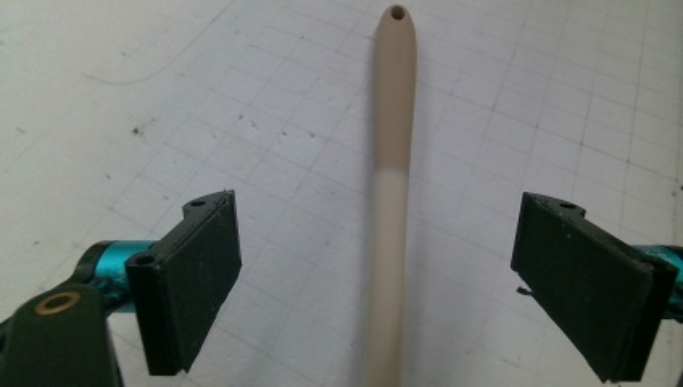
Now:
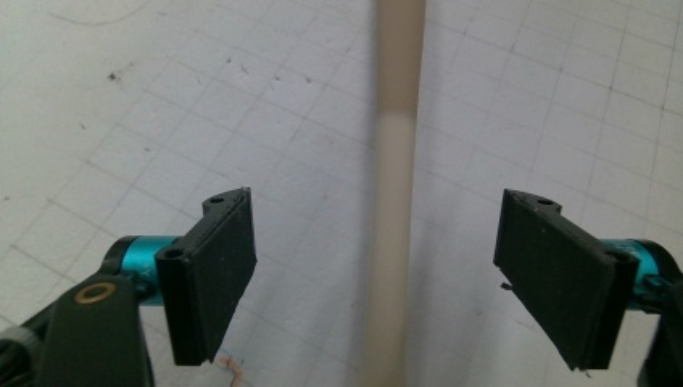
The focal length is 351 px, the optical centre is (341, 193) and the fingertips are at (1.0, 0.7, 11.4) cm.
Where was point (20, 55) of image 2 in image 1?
[54, 111]
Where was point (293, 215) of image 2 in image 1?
[299, 259]
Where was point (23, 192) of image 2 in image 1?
[52, 237]
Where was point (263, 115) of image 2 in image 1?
[271, 167]
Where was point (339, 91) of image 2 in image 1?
[339, 145]
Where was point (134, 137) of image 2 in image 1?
[154, 187]
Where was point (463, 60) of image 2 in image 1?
[450, 117]
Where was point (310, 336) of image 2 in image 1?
[313, 373]
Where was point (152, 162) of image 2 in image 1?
[170, 209]
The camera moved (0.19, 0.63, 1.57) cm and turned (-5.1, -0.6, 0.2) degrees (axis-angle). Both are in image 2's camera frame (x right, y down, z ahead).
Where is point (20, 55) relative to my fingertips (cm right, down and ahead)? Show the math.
In image 1: (54, 111)
Lens distortion: small
With the camera's turn undone = (54, 111) rotated by (5.1, 0.6, -0.2) degrees = (53, 79)
Parallax in x = 53 - 20 = 33 px
Pixels from centre = 53 - 341 = -288 px
Depth = (focal length × move right - pixels from centre × move ahead) / parallax = (351 × 0.19 - (-288) × 1.57) / 33 = (66.69 - (-452.16)) / 33 = 518.85 / 33 = 15.7 cm
Right of the camera = (x - centre x) × depth / focal length = (20 - 341) × 15.7 / 351 = -14.4 cm
Down from the camera = (y - centre y) × depth / focal length = (55 - 193) × 15.7 / 351 = -6.2 cm
From the fingertips = (right, down, depth) - fingertips = (-14.4, -6.2, 15.7) - (1.0, 0.7, 11.4) = (-15.4, -6.9, 4.3) cm
Between the fingers? no
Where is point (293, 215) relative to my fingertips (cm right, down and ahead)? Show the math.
In image 1: (299, 259)
Lens distortion: small
With the camera's turn undone = (299, 259) rotated by (5.1, 0.6, -0.2) degrees = (303, 227)
Parallax in y = 227 - 215 = 12 px
Pixels from centre = 227 - 193 = 34 px
Depth = (focal length × move down - pixels from centre × move ahead) / parallax = (351 × 0.63 - 34 × 1.57) / 12 = (221.13 - 53.38) / 12 = 167.75 / 12 = 14.0 cm
Right of the camera = (x - centre x) × depth / focal length = (293 - 341) × 14.0 / 351 = -1.9 cm
Down from the camera = (y - centre y) × depth / focal length = (215 - 193) × 14.0 / 351 = 0.9 cm
From the fingertips = (right, down, depth) - fingertips = (-1.9, 0.9, 14.0) - (1.0, 0.7, 11.4) = (-2.9, 0.2, 2.6) cm
Between the fingers? no
